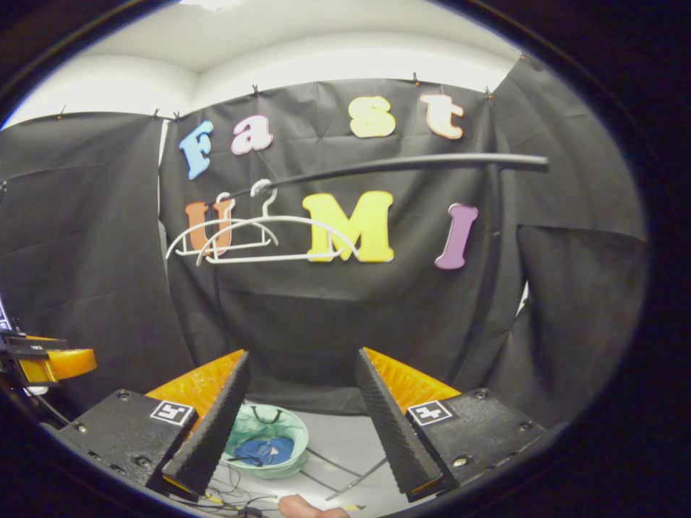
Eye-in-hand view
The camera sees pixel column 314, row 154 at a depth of 33.0 inches.
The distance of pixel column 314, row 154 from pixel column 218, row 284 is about 31.1 inches.
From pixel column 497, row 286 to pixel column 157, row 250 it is 61.9 inches.
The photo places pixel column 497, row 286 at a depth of 34.4 inches.
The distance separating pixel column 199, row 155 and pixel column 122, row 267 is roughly 29.1 inches.
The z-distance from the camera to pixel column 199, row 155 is 32.8 inches.
